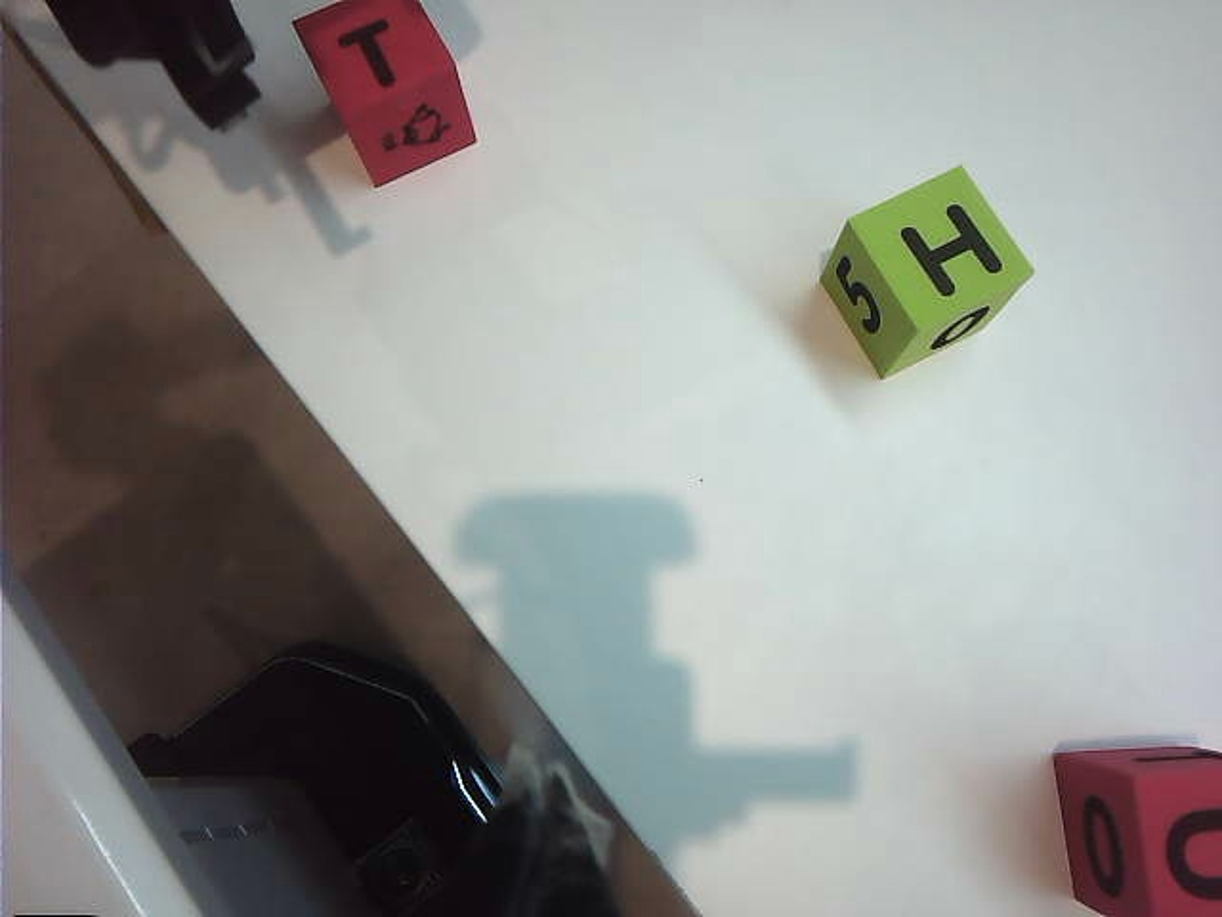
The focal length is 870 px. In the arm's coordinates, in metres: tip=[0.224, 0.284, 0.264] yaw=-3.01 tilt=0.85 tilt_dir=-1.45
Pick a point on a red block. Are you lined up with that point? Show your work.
Red block: pixel (384, 65)
Spot straight below the gripper: (599, 748)
Gap right in the picture ≈ -0.091 m
Gap up in the picture ≈ 0.256 m
Picture right, in the arm's axes = (cos(yaw), sin(yaw)) = (cos(-3.01), sin(-3.01)) = (-0.991, -0.131)
Picture up, in the arm's axes = (-sin(yaw), cos(yaw)) = (0.131, -0.991)
Move = gap right × picture right + gap up × picture up = -0.091 × (-0.991, -0.131) + 0.256 × (0.131, -0.991) = (0.124, -0.242) m
New position = tip + move = (0.224, 0.284) + (0.124, -0.242) = (0.348, 0.042) m
Distance to move = √(0.124² + (-0.242)²) = 0.272 m
Lined up (within 0.02 m)? 0.272 ≥ 0.02, so no
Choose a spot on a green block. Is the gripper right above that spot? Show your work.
Green block: pixel (927, 266)
Spot straight below the gripper: (599, 748)
Gap right in the picture ≈ 0.116 m
Gap up in the picture ≈ 0.170 m
Picture right, in the arm's axes = (cos(yaw), sin(yaw)) = (cos(-3.01), sin(-3.01)) = (-0.991, -0.131)
Picture up, in the arm's axes = (-sin(yaw), cos(yaw)) = (0.131, -0.991)
Move = gap right × picture right + gap up × picture up = 0.116 × (-0.991, -0.131) + 0.170 × (0.131, -0.991) = (-0.093, -0.184) m
New position = tip + move = (0.224, 0.284) + (-0.093, -0.184) = (0.131, 0.100) m
Distance to move = √((-0.093)² + (-0.184)²) = 0.206 m
Lined up (within 0.02 m)? 0.206 ≥ 0.02, so no
